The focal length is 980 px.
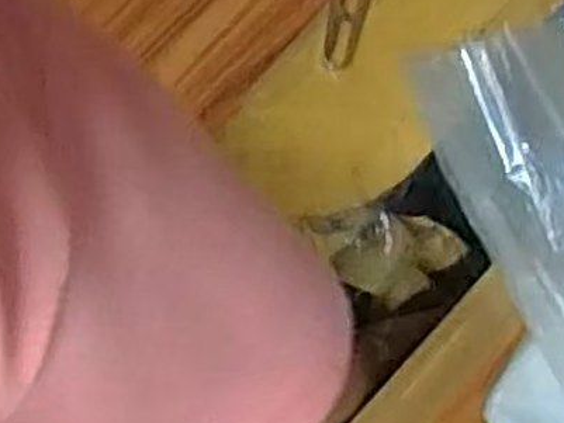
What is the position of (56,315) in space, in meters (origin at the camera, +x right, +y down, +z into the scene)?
(-0.044, 0.020, 0.191)

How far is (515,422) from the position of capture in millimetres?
493

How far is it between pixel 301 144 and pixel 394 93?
0.191 feet

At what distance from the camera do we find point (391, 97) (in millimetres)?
542

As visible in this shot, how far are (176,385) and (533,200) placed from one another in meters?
0.291

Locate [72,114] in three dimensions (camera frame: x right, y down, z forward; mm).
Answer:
(-40, -19, 186)

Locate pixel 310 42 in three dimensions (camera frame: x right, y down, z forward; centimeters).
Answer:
(1.6, -9.7, 55.9)

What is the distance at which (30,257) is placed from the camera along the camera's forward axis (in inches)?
6.92

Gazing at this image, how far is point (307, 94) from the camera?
549 mm

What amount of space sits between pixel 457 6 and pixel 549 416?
9.15 inches

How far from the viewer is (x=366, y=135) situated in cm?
53.9

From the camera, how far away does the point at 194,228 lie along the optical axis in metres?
0.260

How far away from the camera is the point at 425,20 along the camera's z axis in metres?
0.564

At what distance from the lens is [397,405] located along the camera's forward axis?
49.8 cm

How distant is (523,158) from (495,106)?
0.101 feet

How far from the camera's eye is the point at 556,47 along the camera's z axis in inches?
20.26
